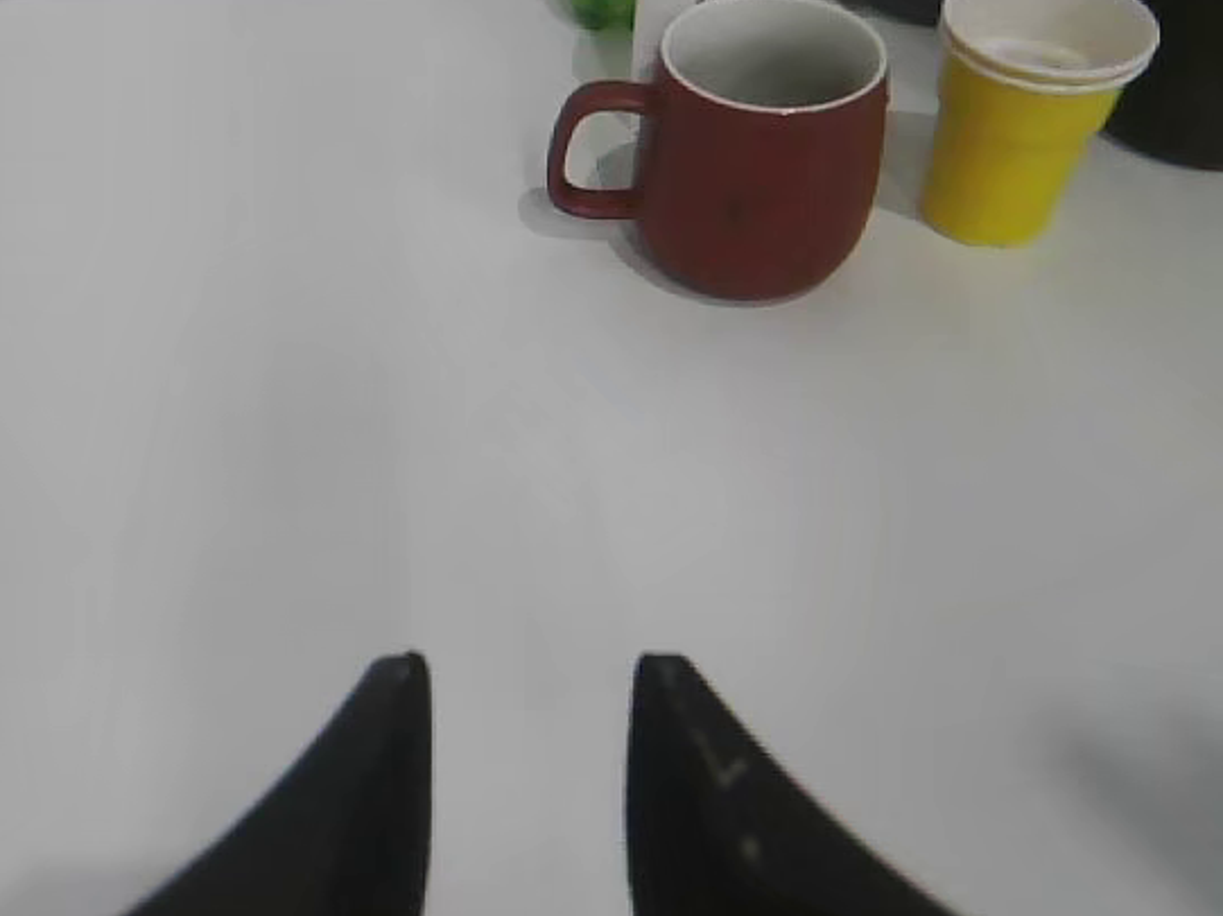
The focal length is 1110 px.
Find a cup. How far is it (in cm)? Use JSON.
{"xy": [767, 215], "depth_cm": 37.2}
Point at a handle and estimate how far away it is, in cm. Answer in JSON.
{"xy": [577, 202], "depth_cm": 42.7}
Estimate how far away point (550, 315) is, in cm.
41.1
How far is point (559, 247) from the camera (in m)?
0.438
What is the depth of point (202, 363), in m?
0.401
